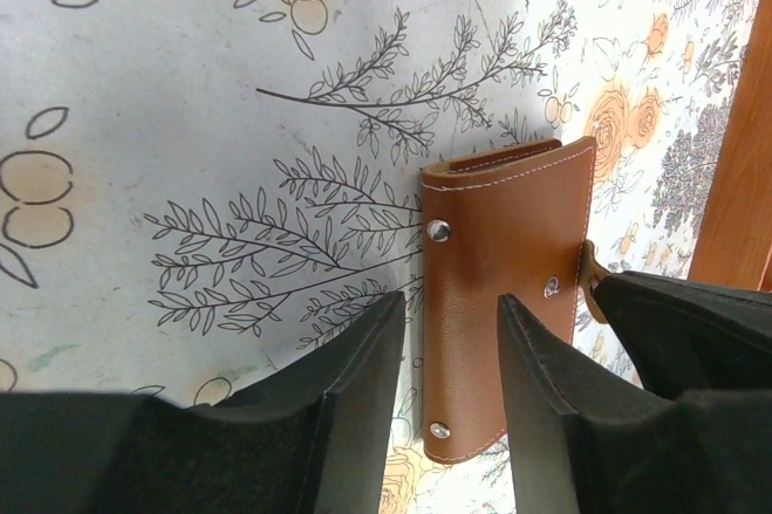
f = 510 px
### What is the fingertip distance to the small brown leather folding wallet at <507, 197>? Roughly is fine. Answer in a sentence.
The Euclidean distance from the gripper fingertips to the small brown leather folding wallet at <507, 197> is 4 cm.

